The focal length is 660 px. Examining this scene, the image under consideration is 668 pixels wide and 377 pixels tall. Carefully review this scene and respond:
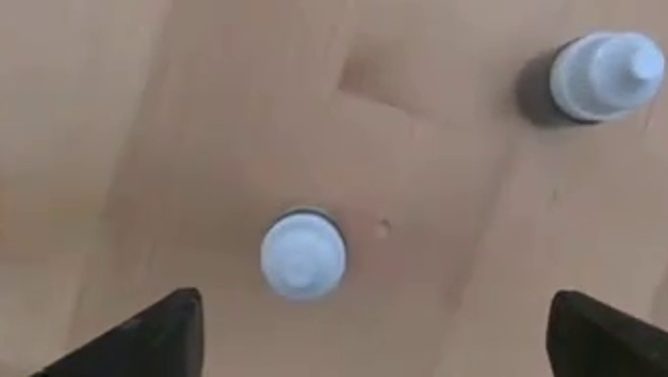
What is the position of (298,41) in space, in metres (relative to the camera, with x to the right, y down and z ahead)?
(-0.009, -0.036, 0.166)

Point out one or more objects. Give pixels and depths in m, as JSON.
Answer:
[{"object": "small white-capped bottle", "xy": [304, 253], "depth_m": 0.125}]

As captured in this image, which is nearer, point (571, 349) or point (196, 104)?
point (571, 349)

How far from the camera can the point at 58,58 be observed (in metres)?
0.165

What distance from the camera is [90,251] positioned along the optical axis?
167 millimetres

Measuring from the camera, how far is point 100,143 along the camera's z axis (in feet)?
0.544

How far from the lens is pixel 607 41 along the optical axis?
5.05 inches

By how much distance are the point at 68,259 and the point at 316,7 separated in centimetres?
9.0

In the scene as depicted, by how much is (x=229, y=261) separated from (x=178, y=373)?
0.073m

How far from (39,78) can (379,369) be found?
0.375 ft

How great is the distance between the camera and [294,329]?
0.553 ft

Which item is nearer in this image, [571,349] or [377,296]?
[571,349]

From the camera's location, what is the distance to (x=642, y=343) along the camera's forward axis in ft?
0.285

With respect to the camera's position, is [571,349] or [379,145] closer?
[571,349]

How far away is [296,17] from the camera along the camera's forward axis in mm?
166

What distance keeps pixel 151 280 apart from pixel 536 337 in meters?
0.100

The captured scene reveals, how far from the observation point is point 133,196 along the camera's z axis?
0.166m

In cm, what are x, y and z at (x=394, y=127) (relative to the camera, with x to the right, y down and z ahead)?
(1.5, -1.5, 16.8)
